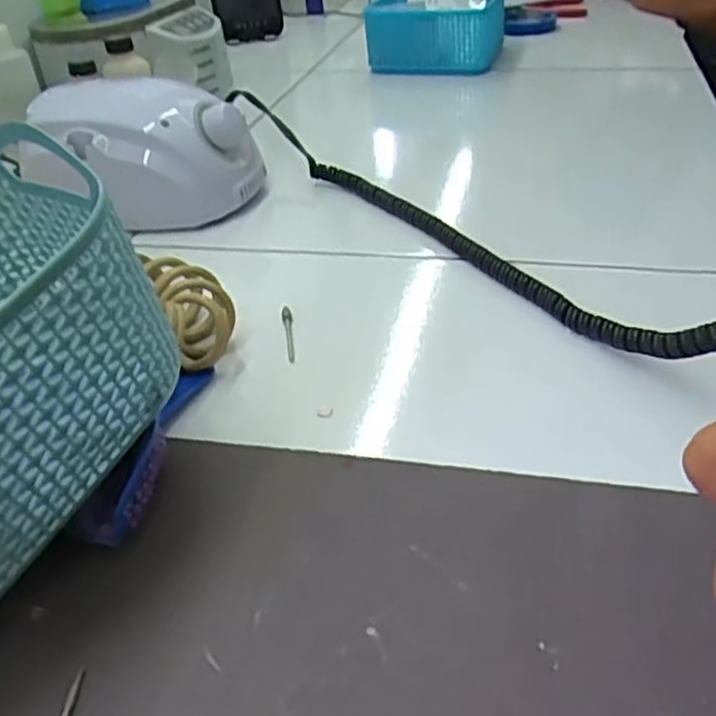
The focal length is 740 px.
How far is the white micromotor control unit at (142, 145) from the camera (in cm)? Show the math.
Edges: (19, 165), (263, 157)
Actual size ~ 16.4 cm
Size in the image = sqrt((263 - 19)**2 + (165 - 157)**2) = 244 px
Distance from the camera = focal length * actual size / size in the image = 740 * 16.4 / 244 = 49.7 cm
